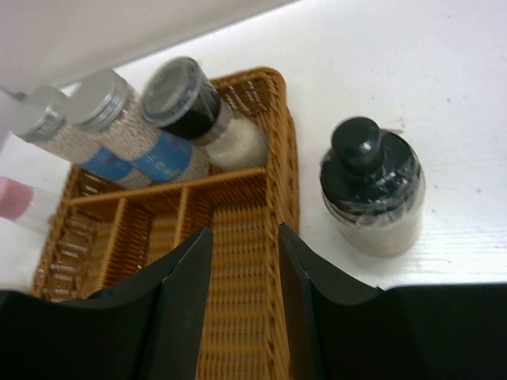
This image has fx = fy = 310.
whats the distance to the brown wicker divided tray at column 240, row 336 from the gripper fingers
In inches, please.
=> 6.6 in
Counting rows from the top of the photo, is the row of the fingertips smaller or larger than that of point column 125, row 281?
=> smaller
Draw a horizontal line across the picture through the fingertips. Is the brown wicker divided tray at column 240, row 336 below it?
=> yes
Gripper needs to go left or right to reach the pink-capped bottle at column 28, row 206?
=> left
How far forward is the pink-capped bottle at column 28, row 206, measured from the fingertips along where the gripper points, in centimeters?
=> 15.2 cm
